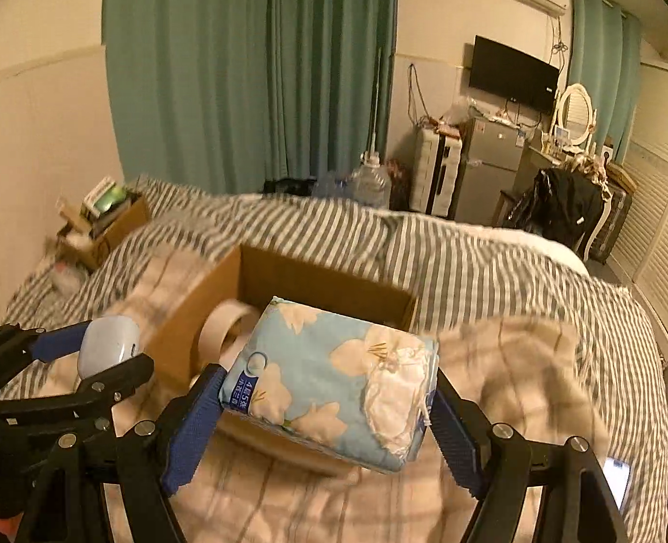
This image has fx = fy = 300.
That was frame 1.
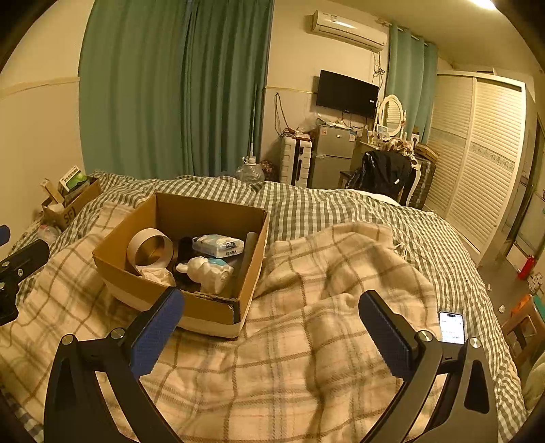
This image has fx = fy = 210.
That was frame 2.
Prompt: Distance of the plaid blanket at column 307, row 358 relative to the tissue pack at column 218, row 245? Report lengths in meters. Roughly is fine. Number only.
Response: 0.19

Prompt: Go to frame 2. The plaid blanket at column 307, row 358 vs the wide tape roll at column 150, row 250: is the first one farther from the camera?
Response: No.

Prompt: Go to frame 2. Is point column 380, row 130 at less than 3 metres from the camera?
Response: Yes.

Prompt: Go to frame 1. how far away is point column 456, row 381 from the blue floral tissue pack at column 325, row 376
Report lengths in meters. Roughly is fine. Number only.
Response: 0.27

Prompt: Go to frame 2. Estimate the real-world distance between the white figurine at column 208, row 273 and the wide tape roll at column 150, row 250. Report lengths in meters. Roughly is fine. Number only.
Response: 0.18

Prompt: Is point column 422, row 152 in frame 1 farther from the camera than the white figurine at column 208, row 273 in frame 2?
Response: Yes.

